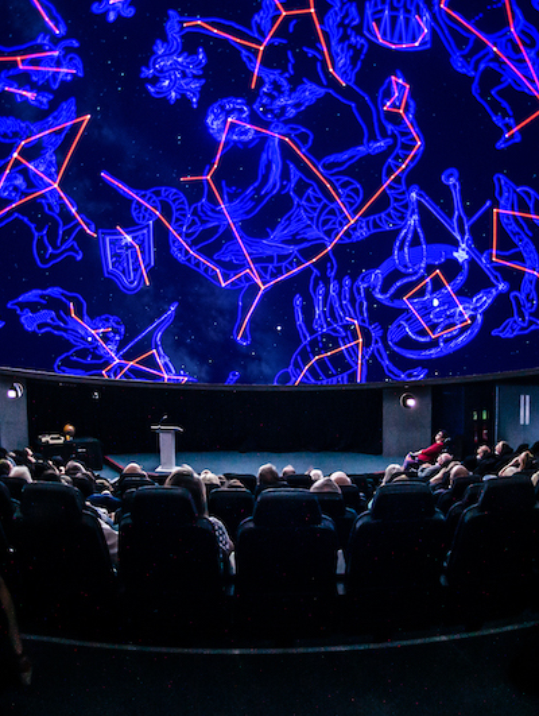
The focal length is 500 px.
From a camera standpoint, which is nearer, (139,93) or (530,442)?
(139,93)

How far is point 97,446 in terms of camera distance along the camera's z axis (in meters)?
13.0

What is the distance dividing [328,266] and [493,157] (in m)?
4.14

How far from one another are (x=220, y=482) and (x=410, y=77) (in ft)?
30.6

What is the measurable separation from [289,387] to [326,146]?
5.66 meters

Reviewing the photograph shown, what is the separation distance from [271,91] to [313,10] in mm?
1700

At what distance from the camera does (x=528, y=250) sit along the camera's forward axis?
1021 cm

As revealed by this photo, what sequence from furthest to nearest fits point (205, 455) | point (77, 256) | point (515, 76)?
point (205, 455) > point (77, 256) > point (515, 76)

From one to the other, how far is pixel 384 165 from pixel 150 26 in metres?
5.64

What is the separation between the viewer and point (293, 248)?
1138cm

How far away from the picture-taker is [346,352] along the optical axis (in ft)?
38.5

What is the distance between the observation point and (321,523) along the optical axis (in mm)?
2789

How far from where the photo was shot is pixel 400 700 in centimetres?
230

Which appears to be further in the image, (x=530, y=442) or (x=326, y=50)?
(x=530, y=442)

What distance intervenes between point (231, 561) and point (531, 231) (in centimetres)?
967

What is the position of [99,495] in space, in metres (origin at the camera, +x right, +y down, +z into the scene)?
(-1.85, 1.49, 5.48)

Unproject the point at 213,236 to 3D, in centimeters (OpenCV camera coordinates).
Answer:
(-128, -278, 1130)

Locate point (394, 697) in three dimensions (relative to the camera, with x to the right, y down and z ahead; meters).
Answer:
(0.57, 1.54, 2.32)

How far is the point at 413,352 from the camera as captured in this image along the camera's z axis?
456 inches

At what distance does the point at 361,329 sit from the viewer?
11.6m

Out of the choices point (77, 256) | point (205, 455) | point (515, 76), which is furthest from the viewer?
point (205, 455)

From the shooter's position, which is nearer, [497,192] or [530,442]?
[497,192]

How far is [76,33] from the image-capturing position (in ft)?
31.8
